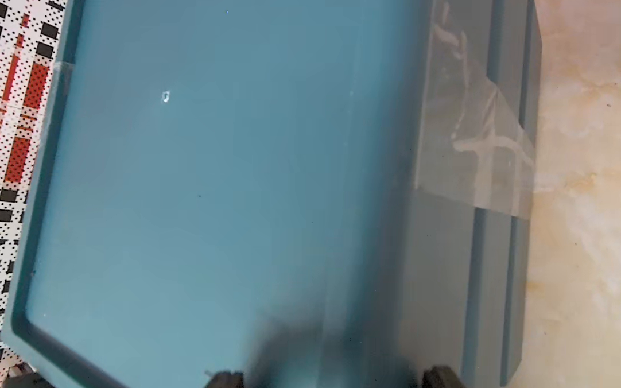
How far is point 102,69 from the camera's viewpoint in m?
0.17

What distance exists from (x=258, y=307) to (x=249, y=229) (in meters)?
0.02

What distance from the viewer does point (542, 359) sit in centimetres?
24.9

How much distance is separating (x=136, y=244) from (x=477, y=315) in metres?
0.12

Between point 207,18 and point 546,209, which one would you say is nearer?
point 207,18

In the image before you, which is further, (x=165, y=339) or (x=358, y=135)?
(x=165, y=339)

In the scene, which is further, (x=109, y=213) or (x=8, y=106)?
(x=8, y=106)

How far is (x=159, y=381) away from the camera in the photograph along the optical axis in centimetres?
12.2

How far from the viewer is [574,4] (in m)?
0.26

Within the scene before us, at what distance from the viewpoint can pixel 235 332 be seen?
0.344 feet

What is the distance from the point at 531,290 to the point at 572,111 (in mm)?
118

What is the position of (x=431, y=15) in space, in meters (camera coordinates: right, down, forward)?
(0.028, -0.039, 0.087)

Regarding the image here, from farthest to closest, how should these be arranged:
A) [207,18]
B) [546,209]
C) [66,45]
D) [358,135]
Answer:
[546,209], [66,45], [207,18], [358,135]

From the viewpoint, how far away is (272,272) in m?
0.10

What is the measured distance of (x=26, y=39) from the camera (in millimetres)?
627

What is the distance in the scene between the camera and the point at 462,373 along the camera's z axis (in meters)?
0.12

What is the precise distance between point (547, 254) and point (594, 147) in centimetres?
7.3

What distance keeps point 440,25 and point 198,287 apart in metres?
0.09

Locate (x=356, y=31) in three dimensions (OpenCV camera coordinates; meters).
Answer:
(0.012, -0.038, 0.093)

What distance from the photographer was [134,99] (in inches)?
6.05

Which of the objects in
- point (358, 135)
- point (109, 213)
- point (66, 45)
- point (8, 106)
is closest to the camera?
point (358, 135)

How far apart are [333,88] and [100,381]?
12.5cm

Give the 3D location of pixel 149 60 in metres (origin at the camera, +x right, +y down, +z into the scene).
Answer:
(-0.062, -0.048, 0.151)
